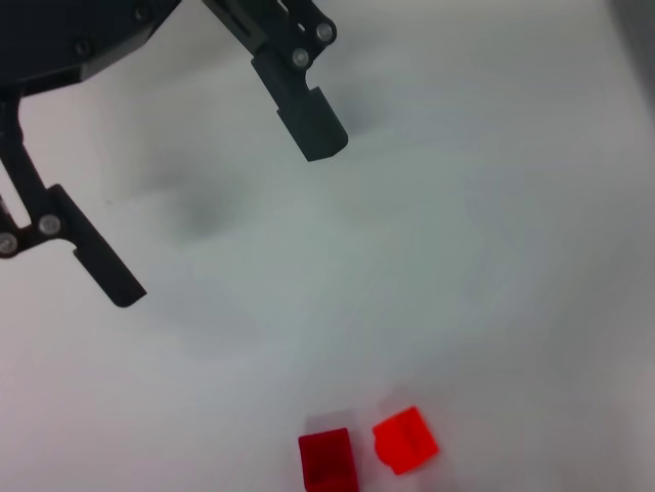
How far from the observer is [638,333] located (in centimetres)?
19.9

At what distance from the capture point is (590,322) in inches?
7.91

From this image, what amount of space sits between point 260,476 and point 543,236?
0.395 feet

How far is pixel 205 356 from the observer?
0.662 feet

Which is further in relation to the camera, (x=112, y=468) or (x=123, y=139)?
(x=123, y=139)

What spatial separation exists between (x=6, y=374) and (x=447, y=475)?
0.14 m

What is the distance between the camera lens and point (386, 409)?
194 mm

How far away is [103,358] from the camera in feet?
0.67

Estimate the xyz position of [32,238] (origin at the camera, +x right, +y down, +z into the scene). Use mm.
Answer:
(-70, -3, 145)

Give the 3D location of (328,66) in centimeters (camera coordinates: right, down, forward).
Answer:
(-0.2, -6.9, 23.4)

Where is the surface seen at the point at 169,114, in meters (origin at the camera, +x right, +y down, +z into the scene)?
(-0.061, -0.050, 0.230)

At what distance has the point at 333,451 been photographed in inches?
7.20

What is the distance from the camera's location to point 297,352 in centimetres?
20.1

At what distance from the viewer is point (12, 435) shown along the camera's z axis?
19.6 cm

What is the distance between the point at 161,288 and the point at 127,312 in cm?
1.3

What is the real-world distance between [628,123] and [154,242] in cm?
17.2

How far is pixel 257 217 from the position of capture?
0.22 metres

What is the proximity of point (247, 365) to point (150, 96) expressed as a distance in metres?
0.11

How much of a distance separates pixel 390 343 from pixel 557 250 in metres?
0.06
